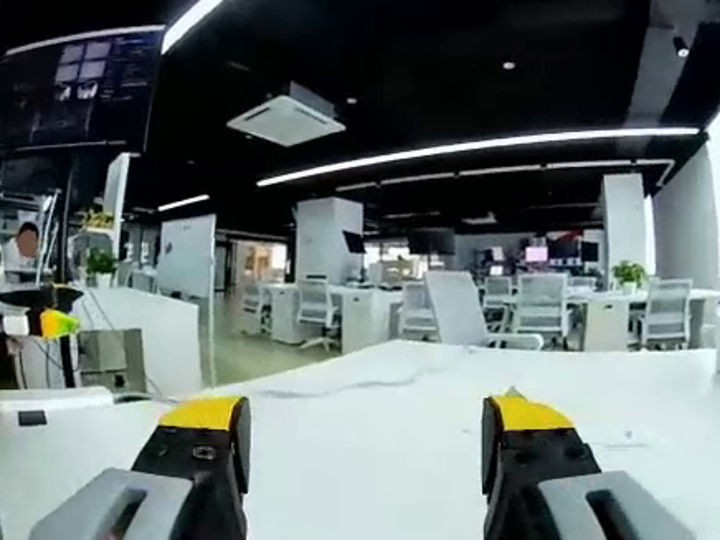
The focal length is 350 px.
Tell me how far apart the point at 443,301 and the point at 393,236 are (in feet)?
12.288

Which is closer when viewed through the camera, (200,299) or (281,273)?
(200,299)

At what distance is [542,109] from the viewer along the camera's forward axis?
3.061m

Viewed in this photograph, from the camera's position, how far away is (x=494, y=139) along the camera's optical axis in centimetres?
356.4

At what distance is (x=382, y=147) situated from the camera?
4.440 meters

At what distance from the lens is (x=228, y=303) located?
16.322 ft

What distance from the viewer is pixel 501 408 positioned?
0.093 metres

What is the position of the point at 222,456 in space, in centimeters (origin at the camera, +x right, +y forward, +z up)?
(-3.6, 7.6, -4.9)

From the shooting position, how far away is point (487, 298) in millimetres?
5111

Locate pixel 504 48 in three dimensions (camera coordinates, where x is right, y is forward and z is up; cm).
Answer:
(116.8, 220.4, 176.1)

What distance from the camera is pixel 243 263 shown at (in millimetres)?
4991

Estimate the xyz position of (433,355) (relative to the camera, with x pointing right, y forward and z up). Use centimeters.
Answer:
(21.1, 97.1, -25.1)

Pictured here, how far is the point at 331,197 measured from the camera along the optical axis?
510.1cm

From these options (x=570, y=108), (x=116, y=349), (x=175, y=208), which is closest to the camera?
(x=116, y=349)

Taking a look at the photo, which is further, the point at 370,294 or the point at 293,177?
the point at 293,177

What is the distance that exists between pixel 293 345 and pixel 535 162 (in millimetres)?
4189

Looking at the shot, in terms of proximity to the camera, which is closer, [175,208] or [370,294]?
[370,294]

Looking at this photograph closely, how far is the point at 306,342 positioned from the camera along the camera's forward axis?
4.256m

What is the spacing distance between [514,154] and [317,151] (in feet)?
8.970

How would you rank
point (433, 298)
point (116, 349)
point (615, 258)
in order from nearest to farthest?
point (433, 298) → point (116, 349) → point (615, 258)

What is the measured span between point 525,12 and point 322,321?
3.650 metres

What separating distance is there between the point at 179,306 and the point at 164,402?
1570 mm

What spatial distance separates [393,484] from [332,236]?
15.461 ft
